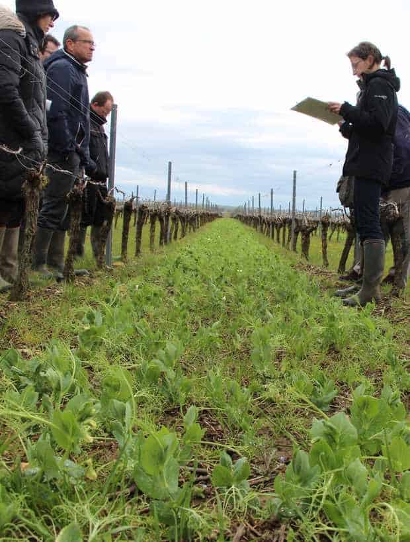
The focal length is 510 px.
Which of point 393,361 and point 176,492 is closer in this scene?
point 176,492

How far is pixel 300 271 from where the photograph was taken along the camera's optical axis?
786 centimetres

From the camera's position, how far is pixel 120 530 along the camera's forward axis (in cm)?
130

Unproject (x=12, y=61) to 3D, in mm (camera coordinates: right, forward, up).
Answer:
(-1465, 3854, 1588)

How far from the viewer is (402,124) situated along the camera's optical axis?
555 centimetres

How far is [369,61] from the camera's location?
446 centimetres

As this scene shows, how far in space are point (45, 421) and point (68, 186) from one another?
432cm

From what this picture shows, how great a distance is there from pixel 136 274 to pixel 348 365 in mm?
3975

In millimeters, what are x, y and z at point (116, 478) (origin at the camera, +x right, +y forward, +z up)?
(-271, 1546, -633)

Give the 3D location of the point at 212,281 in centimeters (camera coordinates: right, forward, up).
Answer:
(8, 548, -11)

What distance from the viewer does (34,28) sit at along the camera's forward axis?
4246 mm

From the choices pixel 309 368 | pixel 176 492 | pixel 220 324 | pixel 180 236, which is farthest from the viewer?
pixel 180 236

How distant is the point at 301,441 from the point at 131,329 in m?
1.31

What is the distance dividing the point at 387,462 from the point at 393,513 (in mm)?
353

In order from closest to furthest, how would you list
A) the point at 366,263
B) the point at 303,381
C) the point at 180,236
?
the point at 303,381, the point at 366,263, the point at 180,236

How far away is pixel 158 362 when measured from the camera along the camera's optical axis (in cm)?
240

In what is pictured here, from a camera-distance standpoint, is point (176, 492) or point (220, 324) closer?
point (176, 492)

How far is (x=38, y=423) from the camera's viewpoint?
173cm

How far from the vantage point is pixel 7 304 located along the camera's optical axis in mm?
3965

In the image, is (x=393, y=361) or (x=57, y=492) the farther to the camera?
(x=393, y=361)

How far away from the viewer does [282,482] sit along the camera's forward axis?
1485mm

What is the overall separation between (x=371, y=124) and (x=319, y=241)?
1721 centimetres

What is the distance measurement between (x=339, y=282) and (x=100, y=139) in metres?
3.71
